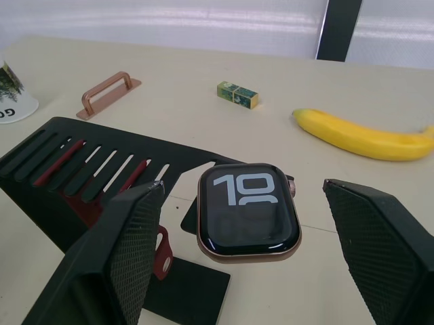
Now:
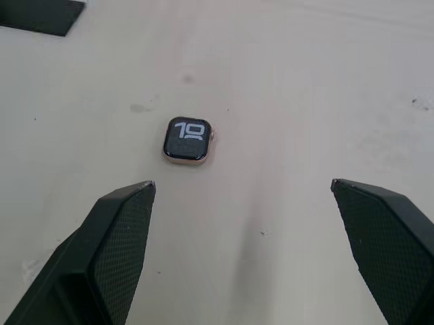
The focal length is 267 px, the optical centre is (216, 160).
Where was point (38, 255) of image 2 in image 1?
out of view
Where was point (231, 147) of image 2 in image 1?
out of view
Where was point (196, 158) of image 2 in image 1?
moved
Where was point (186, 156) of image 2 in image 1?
moved
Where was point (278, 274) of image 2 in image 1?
out of view
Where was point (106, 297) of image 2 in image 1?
on the gripper
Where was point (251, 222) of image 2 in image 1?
out of view
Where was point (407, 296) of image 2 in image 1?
on the gripper
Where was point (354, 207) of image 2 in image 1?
on the gripper
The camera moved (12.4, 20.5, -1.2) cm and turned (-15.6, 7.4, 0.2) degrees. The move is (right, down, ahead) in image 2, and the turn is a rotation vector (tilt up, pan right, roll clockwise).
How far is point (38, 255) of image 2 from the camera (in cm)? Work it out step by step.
In image 1: out of view, so can't triangulate
Depth ~ 16.3 cm
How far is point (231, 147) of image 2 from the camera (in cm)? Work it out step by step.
In image 1: out of view, so can't triangulate
Depth ~ 21.0 cm
